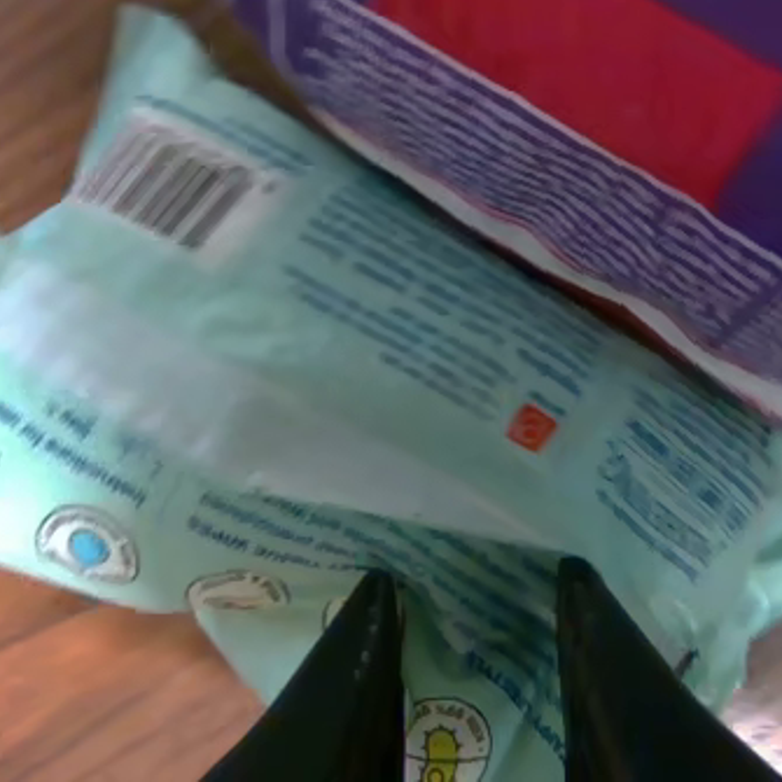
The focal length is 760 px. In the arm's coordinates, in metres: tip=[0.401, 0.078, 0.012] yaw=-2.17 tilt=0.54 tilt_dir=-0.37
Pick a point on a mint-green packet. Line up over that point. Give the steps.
Mint-green packet: pixel (355, 386)
Going straight down, the gripper lands at: (466, 630)
Offset right in the picture ≈ -0.014 m
Offset up in the picture ≈ 0.031 m
Picture right, in the arm's axes = (cos(yaw), sin(yaw)) = (cos(-2.17), sin(-2.17)) = (-0.564, -0.826)
Picture up, in the arm's axes = (-sin(yaw), cos(yaw)) = (0.826, -0.564)
Move = offset right * picture right + offset up * picture up = -0.014 * (-0.564, -0.826) + 0.031 * (0.826, -0.564) = (0.034, -0.006) m
Target = tip + move = (0.401, 0.078) + (0.034, -0.006) = (0.435, 0.072) m
Distance to move = sqrt(0.034^2 + (-0.006)^2) = 0.035 m
Lined up before the move (within 0.02 m)? 0.035 >= 0.02, so no
